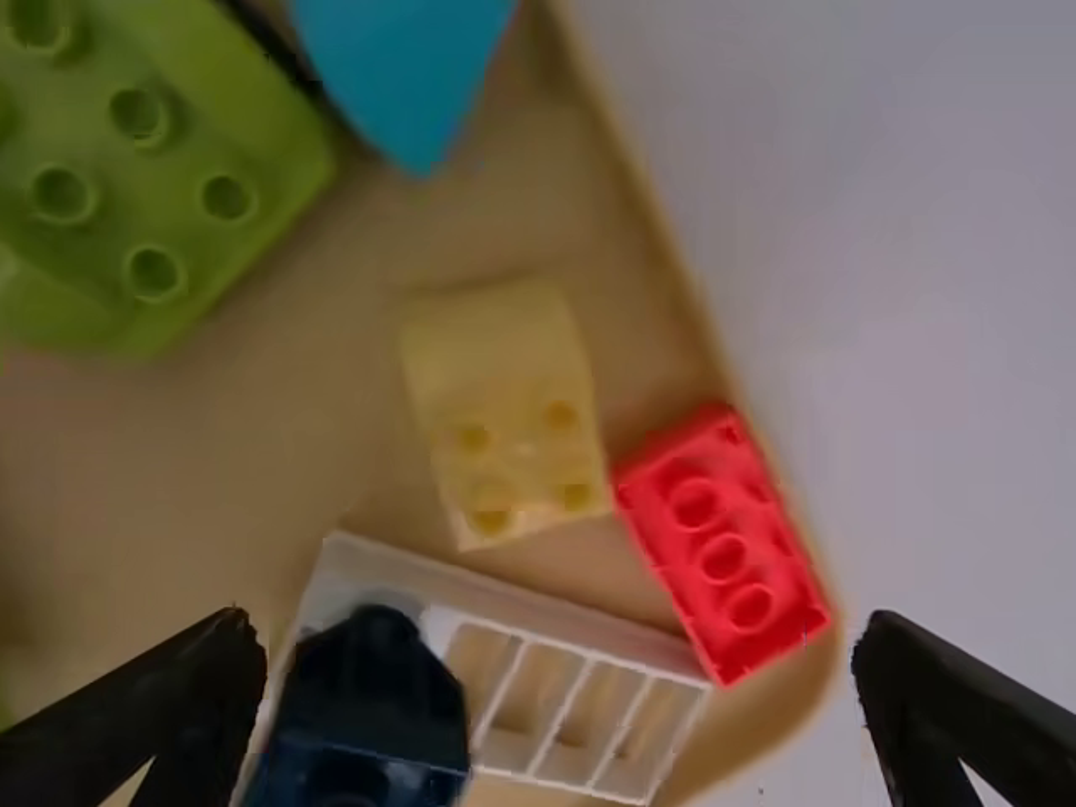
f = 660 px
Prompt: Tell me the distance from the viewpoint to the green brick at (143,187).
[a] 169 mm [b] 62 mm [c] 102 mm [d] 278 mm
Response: c

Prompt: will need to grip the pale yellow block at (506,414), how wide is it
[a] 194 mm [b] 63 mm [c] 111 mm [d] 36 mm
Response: d

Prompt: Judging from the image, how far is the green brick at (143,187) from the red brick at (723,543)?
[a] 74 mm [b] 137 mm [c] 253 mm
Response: b

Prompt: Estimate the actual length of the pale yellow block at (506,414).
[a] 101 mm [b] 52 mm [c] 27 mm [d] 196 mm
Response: b

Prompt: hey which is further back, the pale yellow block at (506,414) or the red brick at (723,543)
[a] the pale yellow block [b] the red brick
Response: b

